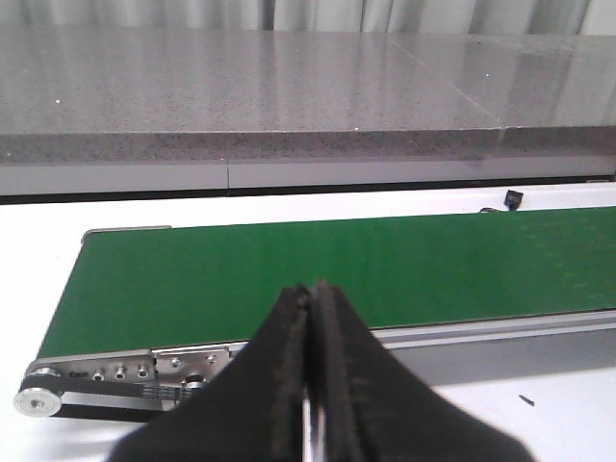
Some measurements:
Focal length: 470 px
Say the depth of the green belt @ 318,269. 41.3cm
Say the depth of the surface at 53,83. 71.6cm
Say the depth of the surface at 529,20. 126.3cm
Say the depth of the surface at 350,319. 9.8cm
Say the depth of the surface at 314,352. 10.7cm
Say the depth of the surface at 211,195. 65.0cm
